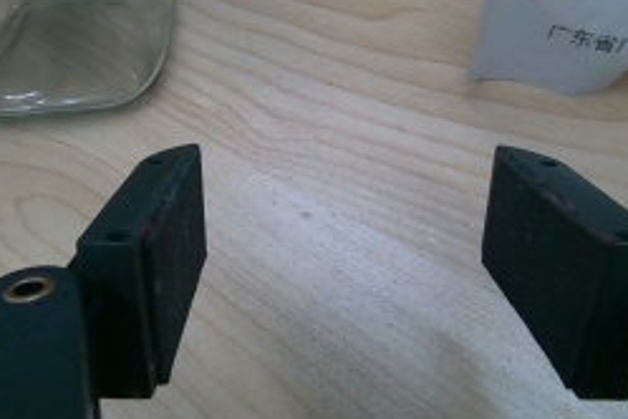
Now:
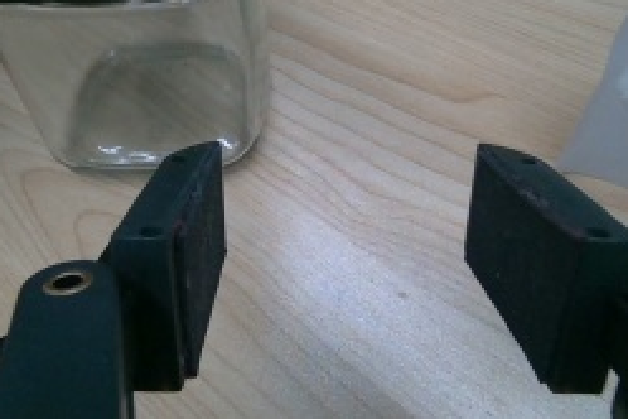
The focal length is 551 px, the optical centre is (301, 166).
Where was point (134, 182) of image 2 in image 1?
[34, 130]
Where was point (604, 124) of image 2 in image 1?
[509, 20]
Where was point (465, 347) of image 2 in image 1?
[368, 260]
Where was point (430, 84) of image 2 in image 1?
[345, 5]
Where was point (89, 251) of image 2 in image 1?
out of view
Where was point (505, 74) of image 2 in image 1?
out of view
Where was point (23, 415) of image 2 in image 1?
on the gripper
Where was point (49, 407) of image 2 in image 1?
on the gripper
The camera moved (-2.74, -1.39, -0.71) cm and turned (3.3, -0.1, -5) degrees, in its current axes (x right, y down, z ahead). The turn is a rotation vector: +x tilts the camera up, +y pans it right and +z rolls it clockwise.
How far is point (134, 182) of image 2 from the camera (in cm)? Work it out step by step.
Same point in image 1: (34, 130)
Lens distortion: small
Without the rotation = (34, 130) rotated by (-3.3, 0.1, 5) degrees = (39, 139)
Parallax in x = 39 − 134 = -95 px
Pixels from centre = 39 − 301 = -262 px
Depth = (focal length × move right − pixels from centre × move ahead) ÷ parallax = (551 × (-2.74) − (-262) × (-0.71)) ÷ (-95) = (-1509.74 − 186.02) ÷ (-95) = -1695.76 ÷ (-95) = 17.9 cm
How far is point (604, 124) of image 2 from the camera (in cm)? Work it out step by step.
Same point in image 1: (509, 20)
Lens distortion: small
Without the rotation = (509, 20) rotated by (-3.3, 0.1, 5) degrees = (518, 72)
Parallax in x = 518 − 604 = -86 px
Pixels from centre = 518 − 301 = 217 px
Depth = (focal length × move right − pixels from centre × move ahead) ÷ parallax = (551 × (-2.74) − 217 × (-0.71)) ÷ (-86) = (-1509.74 − (-154.07)) ÷ (-86) = -1355.67 ÷ (-86) = 15.8 cm
